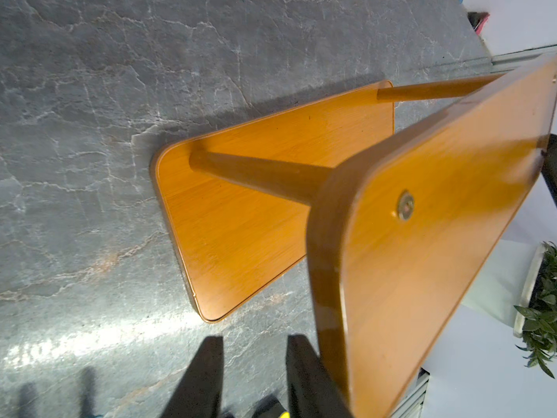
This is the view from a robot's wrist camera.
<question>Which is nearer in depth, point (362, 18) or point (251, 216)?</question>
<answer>Point (251, 216).</answer>
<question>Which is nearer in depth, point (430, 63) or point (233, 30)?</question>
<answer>Point (233, 30).</answer>
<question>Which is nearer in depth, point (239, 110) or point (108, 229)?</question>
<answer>Point (108, 229).</answer>
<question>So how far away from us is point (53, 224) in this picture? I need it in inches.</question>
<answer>5.2 inches.</answer>
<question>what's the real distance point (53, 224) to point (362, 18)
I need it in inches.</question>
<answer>12.5 inches.</answer>
